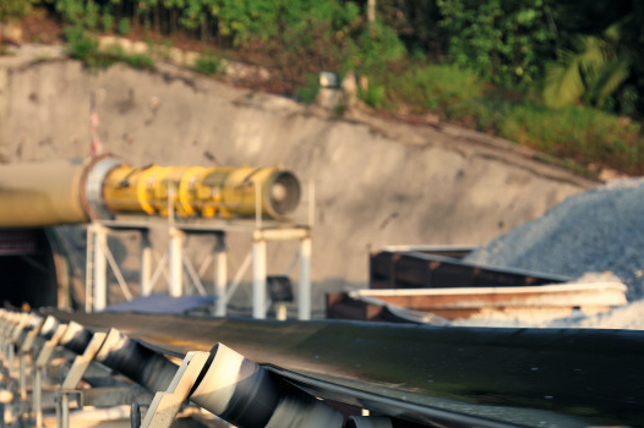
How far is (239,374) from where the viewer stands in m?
2.65

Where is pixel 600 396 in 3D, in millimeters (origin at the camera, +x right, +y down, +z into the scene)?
(751, 495, 2536)

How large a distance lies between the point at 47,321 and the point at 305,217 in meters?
23.8

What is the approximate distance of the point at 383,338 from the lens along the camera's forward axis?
4.39 m

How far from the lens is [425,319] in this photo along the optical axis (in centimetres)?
1045

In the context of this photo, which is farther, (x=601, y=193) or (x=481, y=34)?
(x=481, y=34)

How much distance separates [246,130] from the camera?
30.8 metres

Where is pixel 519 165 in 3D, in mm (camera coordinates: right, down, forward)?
(5907, -1440, 28202)

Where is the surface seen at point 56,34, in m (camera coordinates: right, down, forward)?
(-9.95, -6.74, 34.31)

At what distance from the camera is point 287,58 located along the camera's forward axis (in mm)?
33796

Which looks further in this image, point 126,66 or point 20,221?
point 126,66

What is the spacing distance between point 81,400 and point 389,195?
24.4m

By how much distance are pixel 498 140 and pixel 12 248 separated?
1650 cm

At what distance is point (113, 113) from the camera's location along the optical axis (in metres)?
31.2

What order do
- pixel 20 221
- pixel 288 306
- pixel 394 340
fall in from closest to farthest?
pixel 394 340 → pixel 20 221 → pixel 288 306

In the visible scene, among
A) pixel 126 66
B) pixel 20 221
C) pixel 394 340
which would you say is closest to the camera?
pixel 394 340

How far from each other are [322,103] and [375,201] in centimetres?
411

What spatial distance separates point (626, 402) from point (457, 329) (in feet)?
5.68

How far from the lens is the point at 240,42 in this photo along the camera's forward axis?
117 ft

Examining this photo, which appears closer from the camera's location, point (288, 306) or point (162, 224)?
point (162, 224)

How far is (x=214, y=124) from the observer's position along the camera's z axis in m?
31.0

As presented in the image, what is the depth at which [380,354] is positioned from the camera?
12.9ft

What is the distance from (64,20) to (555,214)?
23045 mm
